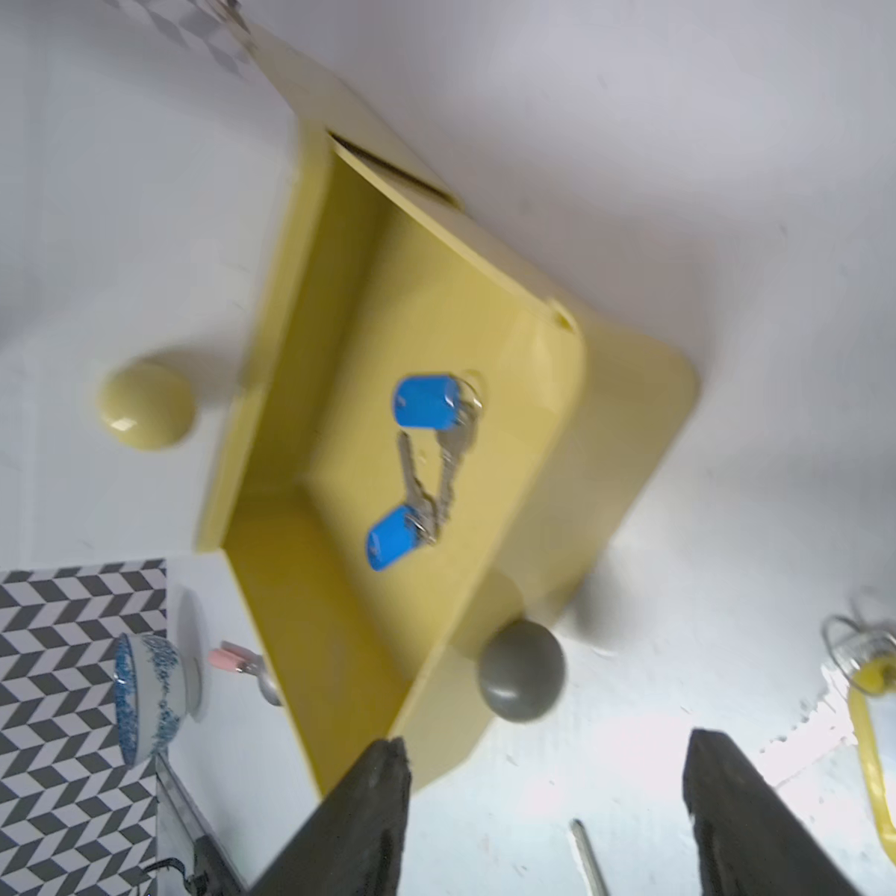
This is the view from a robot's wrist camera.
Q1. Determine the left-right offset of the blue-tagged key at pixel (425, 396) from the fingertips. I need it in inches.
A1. left: 1.3 in

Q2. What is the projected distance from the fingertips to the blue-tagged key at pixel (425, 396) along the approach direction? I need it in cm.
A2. about 14.3 cm

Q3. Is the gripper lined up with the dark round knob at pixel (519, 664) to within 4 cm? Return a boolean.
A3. true

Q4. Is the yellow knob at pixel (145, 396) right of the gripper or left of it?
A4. left

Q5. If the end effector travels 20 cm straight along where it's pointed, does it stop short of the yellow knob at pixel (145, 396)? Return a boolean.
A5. false

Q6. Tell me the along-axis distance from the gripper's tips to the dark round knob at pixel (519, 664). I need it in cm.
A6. about 3.7 cm

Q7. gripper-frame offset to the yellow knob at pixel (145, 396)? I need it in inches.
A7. left: 4.6 in, then up: 1.3 in, then forward: 3.5 in

